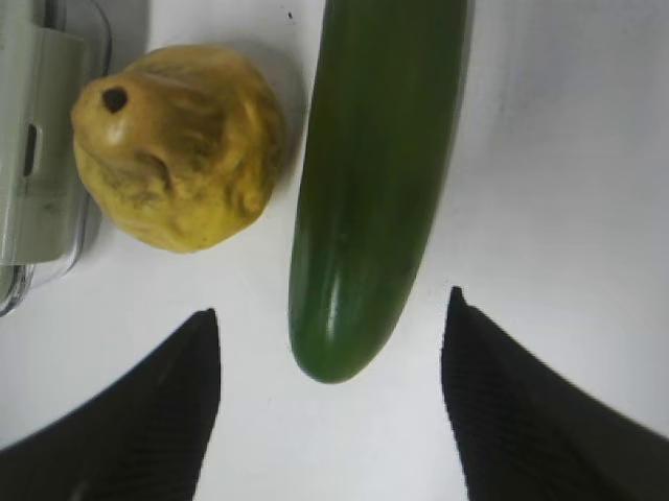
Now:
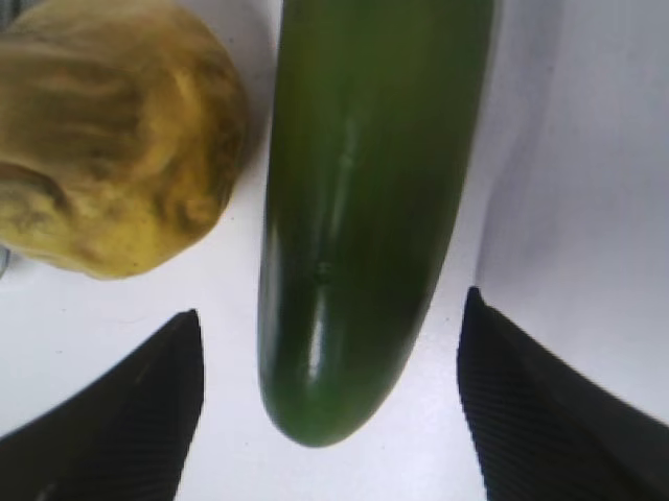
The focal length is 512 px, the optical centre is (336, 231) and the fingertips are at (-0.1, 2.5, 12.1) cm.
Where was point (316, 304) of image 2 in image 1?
[336, 264]
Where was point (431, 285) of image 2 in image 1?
[417, 258]
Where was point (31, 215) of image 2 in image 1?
[146, 194]
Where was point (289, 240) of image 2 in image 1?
[318, 217]
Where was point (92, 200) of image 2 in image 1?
[187, 186]
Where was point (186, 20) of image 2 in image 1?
[250, 68]
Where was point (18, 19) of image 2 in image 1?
[142, 63]
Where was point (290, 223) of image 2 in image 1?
[319, 205]
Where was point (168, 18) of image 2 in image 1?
[240, 66]
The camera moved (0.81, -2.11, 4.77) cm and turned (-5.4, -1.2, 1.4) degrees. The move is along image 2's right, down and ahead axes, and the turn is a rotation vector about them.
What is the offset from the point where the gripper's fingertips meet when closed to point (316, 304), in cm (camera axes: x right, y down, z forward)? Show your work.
Match in image 1: (336, 264)
Lens distortion: small
Without the rotation = (336, 264) rotated by (5.4, 1.2, -1.4) degrees = (347, 216)
Shift in y = 216 − 304 = -88 px
Pixels from centre = 216 − 231 = -15 px
Depth = (focal length × move down − pixels from centre × move ahead) ÷ shift = (512 × (-2.11) − (-15) × 4.77) ÷ (-88) = (-1080.32 − (-71.55)) ÷ (-88) = -1008.77 ÷ (-88) = 11.5 cm
Right of the camera = (x − centre x) × depth ÷ focal length = (316 − 336) × 11.5 ÷ 512 = -0.4 cm
Down from the camera = (y − centre y) × depth ÷ focal length = (304 − 231) × 11.5 ÷ 512 = 1.6 cm
Offset = (right, down, depth) − fingertips = (-0.4, 1.6, 11.5) − (-0.1, 2.5, 12.1) = (-0.3, -0.9, -0.6) cm
Is that point where the fingertips would close? maybe
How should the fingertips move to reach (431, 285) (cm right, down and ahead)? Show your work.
Match in image 1: (417, 258)
Lens distortion: small
Without the rotation = (417, 258) rotated by (5.4, 1.2, -1.4) degrees = (428, 208)
Shift in y = 208 − 285 = -77 px
Pixels from centre = 208 − 231 = -23 px
Depth = (focal length × move down − pixels from centre × move ahead) ÷ shift = (512 × (-2.11) − (-23) × 4.77) ÷ (-77) = (-1080.32 − (-109.71)) ÷ (-77) = -970.61 ÷ (-77) = 12.6 cm
Right of the camera = (x − centre x) × depth ÷ focal length = (431 − 336) × 12.6 ÷ 512 = 2.3 cm
Down from the camera = (y − centre y) × depth ÷ focal length = (285 − 231) × 12.6 ÷ 512 = 1.3 cm
Offset = (right, down, depth) − fingertips = (2.3, 1.3, 12.6) − (-0.1, 2.5, 12.1) = (2.4, -1.2, 0.5) cm
Is that point where the fingertips would close? maybe
